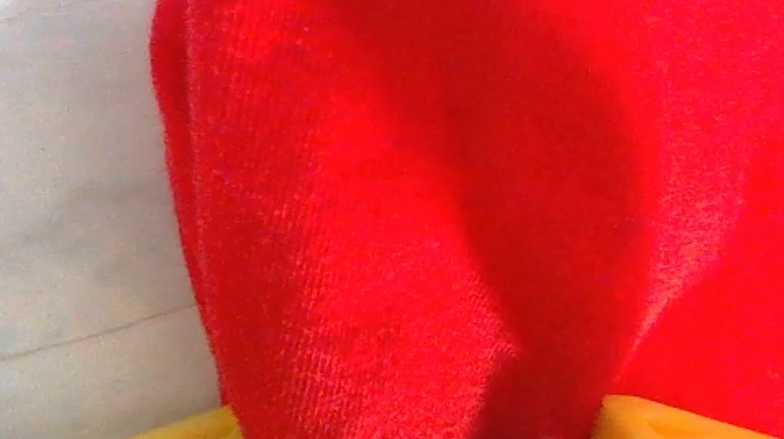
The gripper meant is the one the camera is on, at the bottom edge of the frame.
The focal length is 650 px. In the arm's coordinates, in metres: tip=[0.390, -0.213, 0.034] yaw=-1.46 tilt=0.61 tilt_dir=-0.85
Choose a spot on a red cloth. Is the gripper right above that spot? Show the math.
Red cloth: pixel (565, 99)
Where the gripper would land: (442, 430)
Error right in the image ~ 0.018 m
Error up in the image ~ 0.047 m
Image right, in the arm's axes = (cos(yaw), sin(yaw)) = (cos(-1.46), sin(-1.46)) = (0.111, -0.994)
Image up, in the arm's axes = (-sin(yaw), cos(yaw)) = (0.994, 0.111)
Move = error right * image right + error up * image up = 0.018 * (0.111, -0.994) + 0.047 * (0.994, 0.111) = (0.049, -0.013) m
Target = tip + move = (0.390, -0.213) + (0.049, -0.013) = (0.439, -0.226) m
Length of the move = sqrt(0.049**2 + (-0.013)**2) = 0.051 m
Lined up (within 0.02 m)? 0.051 >= 0.02, so no
